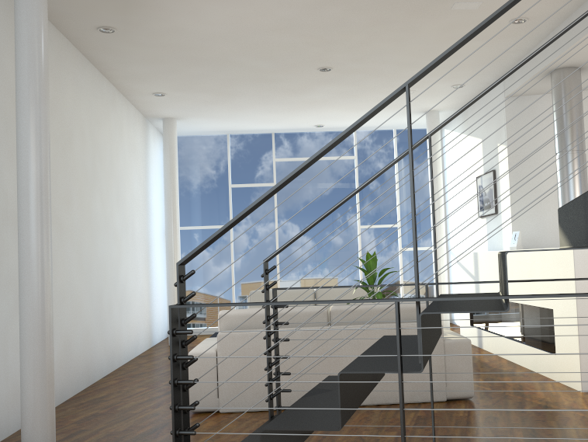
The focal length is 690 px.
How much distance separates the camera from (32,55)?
329 cm

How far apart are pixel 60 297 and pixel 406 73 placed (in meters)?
3.34

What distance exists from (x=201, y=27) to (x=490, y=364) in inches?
125

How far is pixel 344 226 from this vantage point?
8415 millimetres

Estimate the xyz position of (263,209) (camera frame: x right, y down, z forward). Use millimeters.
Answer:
(-370, -142, 8413)

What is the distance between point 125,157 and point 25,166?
10.3 feet

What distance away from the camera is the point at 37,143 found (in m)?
3.27

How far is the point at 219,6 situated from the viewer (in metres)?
4.25

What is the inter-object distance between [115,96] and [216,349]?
3.05 m

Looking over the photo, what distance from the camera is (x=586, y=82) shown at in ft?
18.3

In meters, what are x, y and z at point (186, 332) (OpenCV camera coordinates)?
(-0.32, 0.34, 2.09)

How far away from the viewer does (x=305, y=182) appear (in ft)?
27.7

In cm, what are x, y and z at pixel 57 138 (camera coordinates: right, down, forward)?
(-152, -53, 449)

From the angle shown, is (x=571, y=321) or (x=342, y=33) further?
(x=342, y=33)

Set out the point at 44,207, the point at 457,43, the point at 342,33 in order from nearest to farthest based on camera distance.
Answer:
1. the point at 457,43
2. the point at 44,207
3. the point at 342,33

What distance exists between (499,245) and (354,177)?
99.9 inches

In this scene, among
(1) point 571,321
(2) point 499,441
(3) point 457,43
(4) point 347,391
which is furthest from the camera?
(1) point 571,321

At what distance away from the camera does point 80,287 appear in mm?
4860

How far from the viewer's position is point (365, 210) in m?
8.43

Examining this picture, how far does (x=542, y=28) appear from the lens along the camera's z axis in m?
4.81

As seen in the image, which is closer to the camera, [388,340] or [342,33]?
[388,340]

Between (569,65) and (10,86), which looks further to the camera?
(569,65)

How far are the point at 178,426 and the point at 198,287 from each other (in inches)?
248
